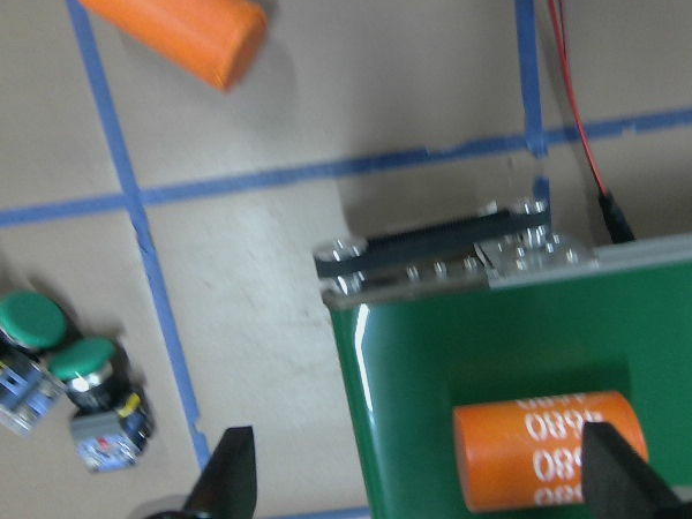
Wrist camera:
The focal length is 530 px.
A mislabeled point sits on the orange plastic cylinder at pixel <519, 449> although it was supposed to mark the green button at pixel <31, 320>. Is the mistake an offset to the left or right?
right

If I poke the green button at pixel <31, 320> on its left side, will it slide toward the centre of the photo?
yes

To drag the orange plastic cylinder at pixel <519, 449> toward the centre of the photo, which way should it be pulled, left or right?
left

